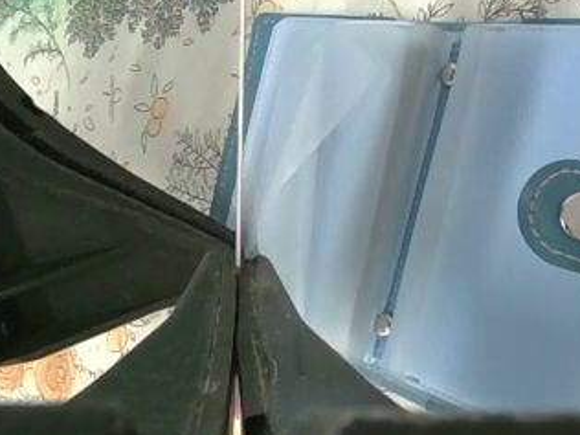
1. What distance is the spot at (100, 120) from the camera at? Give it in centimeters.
Seen from the camera, the spot at (100, 120) lies at a depth of 33.9 cm.
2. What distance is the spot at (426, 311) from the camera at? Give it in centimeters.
Seen from the camera, the spot at (426, 311) lies at a depth of 20.7 cm.
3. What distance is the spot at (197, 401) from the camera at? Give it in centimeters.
Seen from the camera, the spot at (197, 401) lies at a depth of 8.0 cm.
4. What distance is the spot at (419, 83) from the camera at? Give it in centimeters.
Seen from the camera, the spot at (419, 83) lies at a depth of 21.9 cm.
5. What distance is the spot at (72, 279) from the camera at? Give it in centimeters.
Seen from the camera, the spot at (72, 279) lies at a depth of 22.6 cm.
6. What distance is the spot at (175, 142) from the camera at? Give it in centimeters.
Seen from the camera, the spot at (175, 142) lies at a depth of 30.4 cm.
